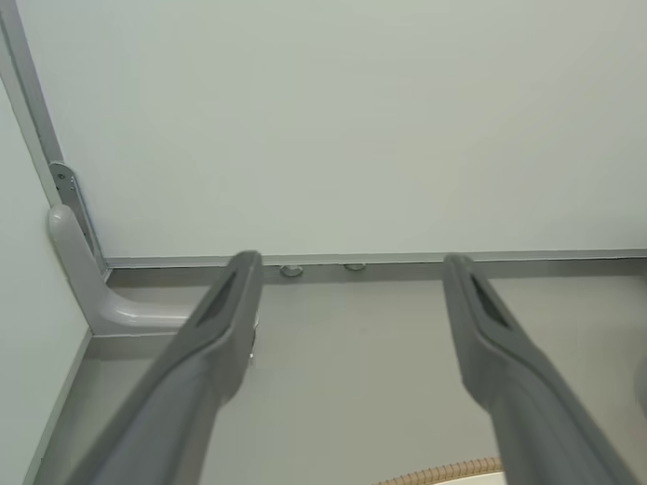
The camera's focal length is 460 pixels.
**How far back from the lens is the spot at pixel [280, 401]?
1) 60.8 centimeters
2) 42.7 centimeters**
1

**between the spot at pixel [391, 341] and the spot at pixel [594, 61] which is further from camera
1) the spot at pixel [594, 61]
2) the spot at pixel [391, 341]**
2

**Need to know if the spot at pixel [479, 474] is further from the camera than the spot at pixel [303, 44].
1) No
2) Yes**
1

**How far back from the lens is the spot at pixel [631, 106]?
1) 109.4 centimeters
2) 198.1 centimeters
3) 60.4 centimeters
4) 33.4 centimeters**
3

